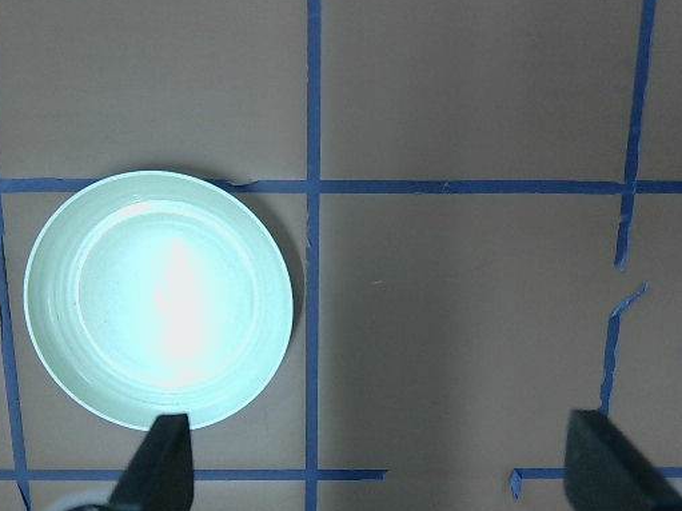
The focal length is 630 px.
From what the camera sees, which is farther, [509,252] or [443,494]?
[443,494]

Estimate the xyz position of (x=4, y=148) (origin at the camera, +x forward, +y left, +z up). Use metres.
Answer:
(0.454, 0.245, 0.078)

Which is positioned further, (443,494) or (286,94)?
(443,494)

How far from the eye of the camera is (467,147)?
1.521 feet

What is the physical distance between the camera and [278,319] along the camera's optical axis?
463 millimetres

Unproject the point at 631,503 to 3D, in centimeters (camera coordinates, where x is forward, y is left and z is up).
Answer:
(11.2, -5.3, -4.5)

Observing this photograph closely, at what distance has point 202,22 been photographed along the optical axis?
443mm

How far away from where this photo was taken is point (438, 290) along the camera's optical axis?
0.481 meters

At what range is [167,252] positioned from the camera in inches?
18.24

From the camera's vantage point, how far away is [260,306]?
468 mm

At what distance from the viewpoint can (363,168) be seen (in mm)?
464

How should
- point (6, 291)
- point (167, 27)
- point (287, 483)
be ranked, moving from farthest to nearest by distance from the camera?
point (287, 483), point (6, 291), point (167, 27)

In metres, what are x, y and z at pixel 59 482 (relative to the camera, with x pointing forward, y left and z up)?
(0.501, 0.231, -0.186)

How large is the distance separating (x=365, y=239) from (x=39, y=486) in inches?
13.17

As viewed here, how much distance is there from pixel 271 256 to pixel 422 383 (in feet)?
0.519

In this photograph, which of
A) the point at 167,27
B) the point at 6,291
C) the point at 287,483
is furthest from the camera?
the point at 287,483

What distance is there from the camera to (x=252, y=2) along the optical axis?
0.442 m

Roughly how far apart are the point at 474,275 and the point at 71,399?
1.087 feet

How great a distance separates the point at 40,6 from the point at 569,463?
1.486ft

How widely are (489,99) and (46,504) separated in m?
0.477

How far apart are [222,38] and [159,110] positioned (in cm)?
6.8

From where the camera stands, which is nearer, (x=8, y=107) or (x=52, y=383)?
(x=8, y=107)

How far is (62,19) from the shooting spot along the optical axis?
44.0 cm
